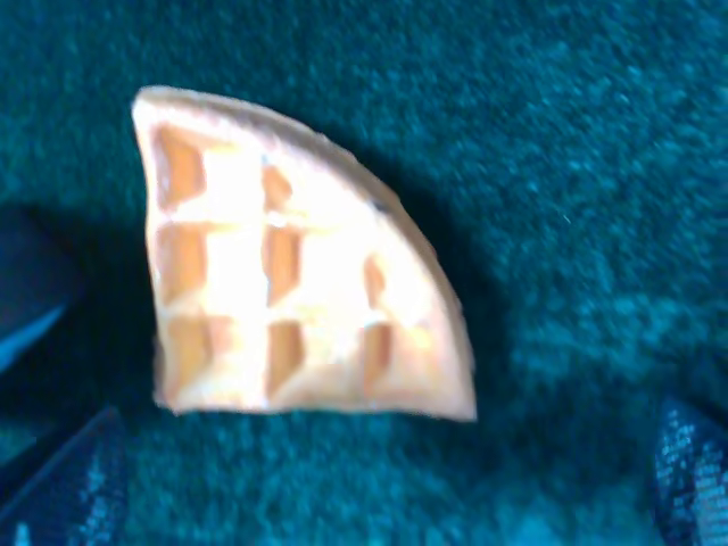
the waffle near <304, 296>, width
0.067 m

